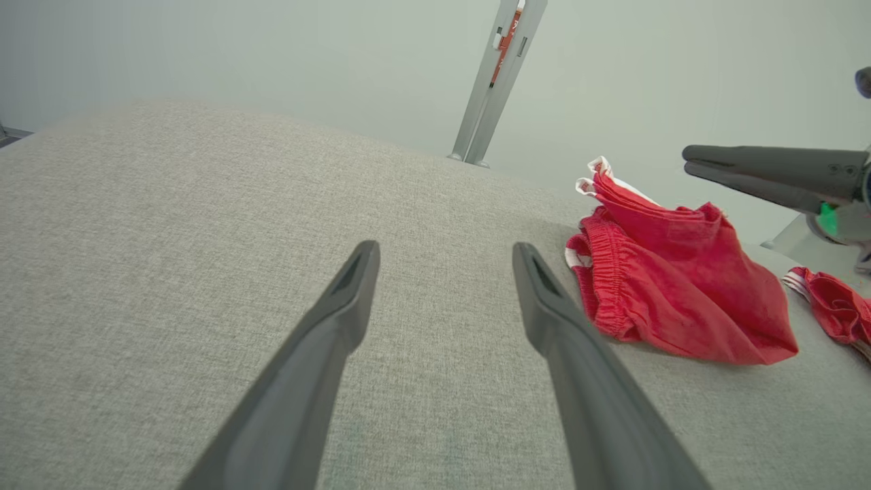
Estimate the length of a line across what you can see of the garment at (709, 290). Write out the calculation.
Real span ≈ 17.1 cm
Edge pixels: (576, 234), (789, 324)
Span in pixels = sqrt((789 - 576)^2 + (324 - 234)^2) = 231 px
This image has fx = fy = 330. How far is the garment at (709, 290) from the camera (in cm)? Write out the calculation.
Distance = focal length * real span / span in pixels = 330 * 17.1 / 231 = 24.4 cm
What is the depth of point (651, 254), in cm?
24.4
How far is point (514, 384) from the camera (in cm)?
19.5
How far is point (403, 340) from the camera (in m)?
0.20
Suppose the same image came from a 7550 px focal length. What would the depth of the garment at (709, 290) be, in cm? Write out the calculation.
Distance = focal length * real span / span in pixels = 7550 * 17.1 / 231 = 558.9 cm
